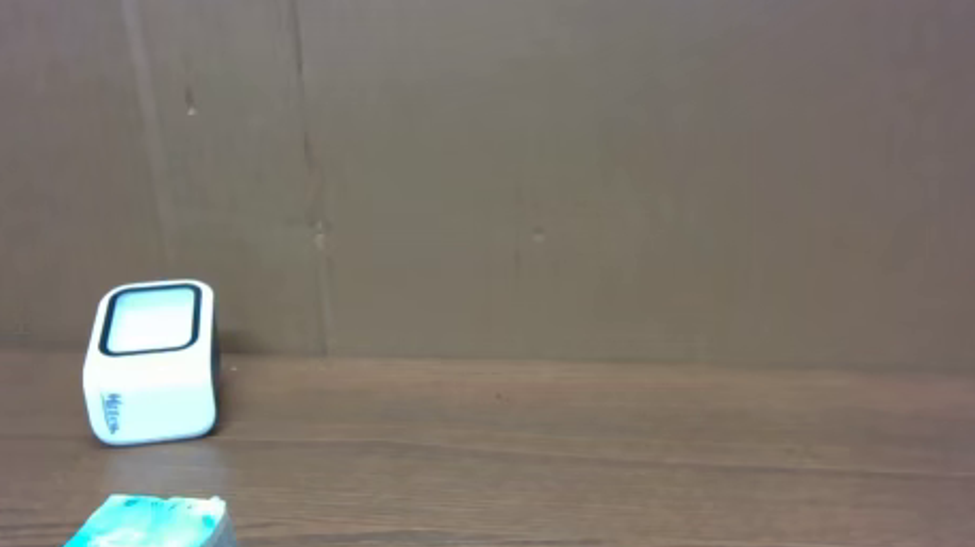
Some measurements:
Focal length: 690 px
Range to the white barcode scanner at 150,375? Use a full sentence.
The white barcode scanner at 150,375 is at a depth of 49.1 cm.
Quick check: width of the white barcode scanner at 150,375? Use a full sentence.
For the white barcode scanner at 150,375, the width is 9.4 cm.
